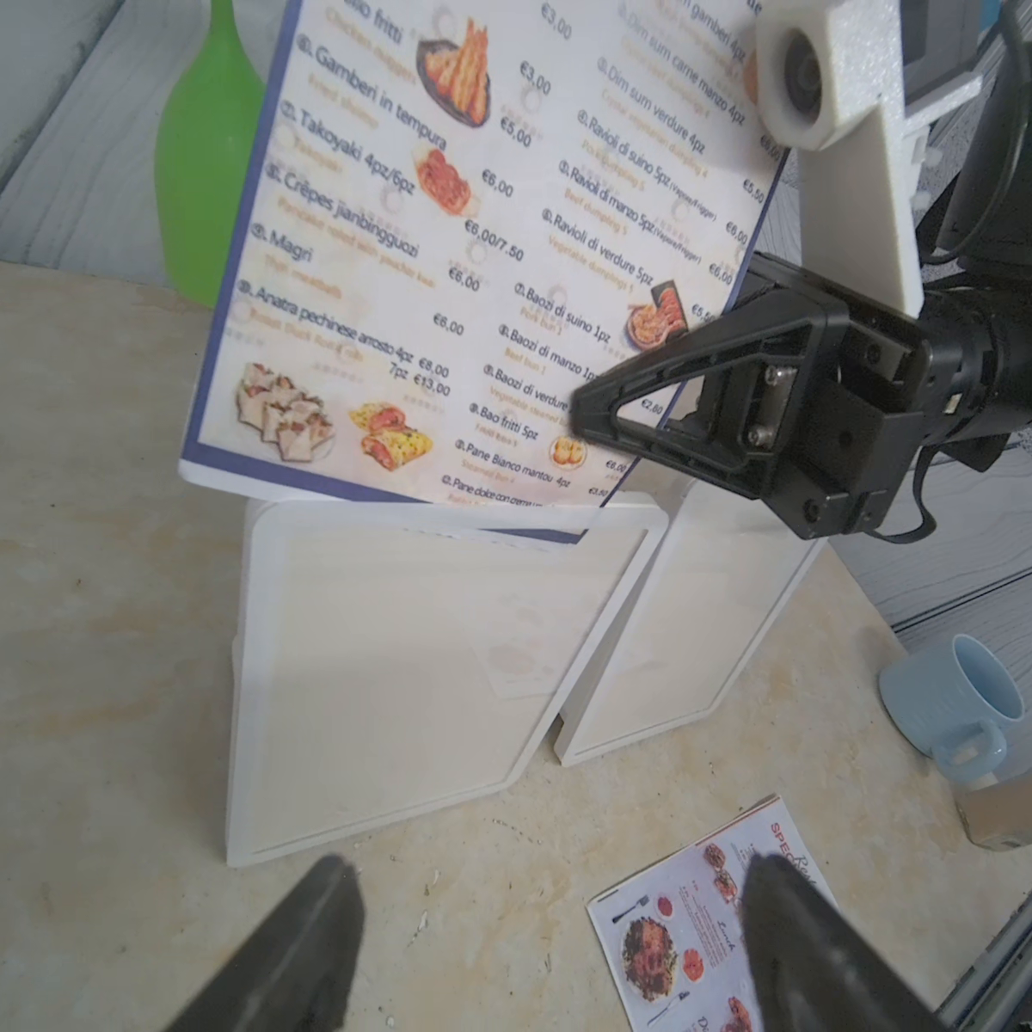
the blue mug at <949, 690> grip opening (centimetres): 12
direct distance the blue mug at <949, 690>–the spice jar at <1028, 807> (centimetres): 11
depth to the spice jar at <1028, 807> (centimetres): 51
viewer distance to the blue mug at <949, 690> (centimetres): 55
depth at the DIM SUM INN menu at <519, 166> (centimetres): 15
